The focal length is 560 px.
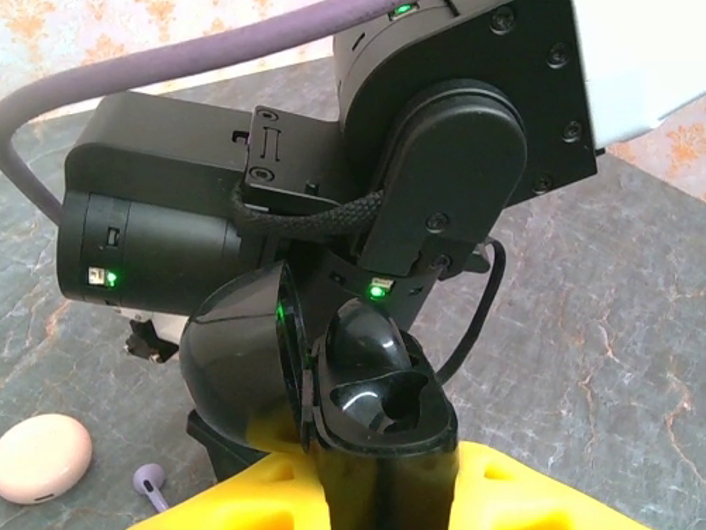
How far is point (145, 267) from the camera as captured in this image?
0.17 metres

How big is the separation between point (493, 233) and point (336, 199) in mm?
408

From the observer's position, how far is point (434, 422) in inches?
2.92

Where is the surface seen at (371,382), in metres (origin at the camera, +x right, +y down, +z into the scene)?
(0.003, 0.018, 0.083)

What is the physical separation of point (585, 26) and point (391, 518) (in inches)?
4.64

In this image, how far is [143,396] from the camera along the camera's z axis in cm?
36.0

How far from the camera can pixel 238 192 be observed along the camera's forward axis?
0.16 metres

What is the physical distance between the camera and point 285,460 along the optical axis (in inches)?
3.10

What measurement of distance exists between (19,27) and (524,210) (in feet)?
1.76

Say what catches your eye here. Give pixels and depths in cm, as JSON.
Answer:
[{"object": "black charging case", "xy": [381, 415], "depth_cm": 8.3}, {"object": "closed pink case", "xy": [40, 457], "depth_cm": 30.3}]

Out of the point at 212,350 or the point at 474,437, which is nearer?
the point at 212,350

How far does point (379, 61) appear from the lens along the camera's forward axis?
129mm

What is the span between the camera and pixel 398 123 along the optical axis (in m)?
0.14

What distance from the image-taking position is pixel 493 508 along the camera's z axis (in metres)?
0.07

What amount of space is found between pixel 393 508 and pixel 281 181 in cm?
10.8

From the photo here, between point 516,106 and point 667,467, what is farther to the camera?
point 667,467

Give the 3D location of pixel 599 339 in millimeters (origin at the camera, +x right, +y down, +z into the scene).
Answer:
(206, 62, 451)

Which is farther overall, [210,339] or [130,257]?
[130,257]
